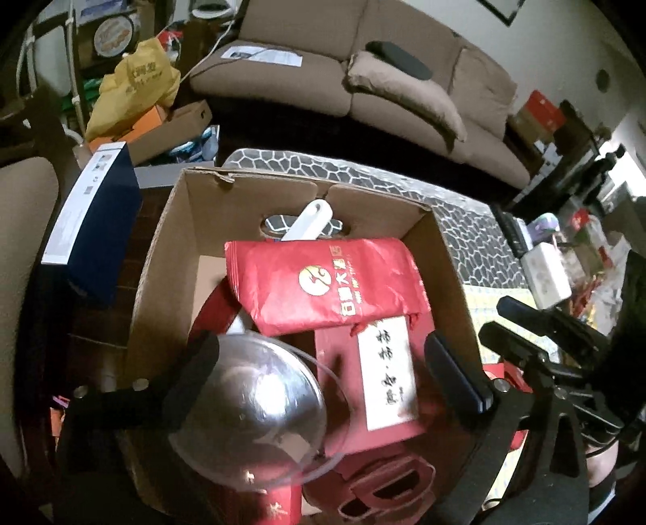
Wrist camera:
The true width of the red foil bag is 7.2 cm.
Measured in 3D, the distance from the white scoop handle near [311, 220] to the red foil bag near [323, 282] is 5.9 cm.
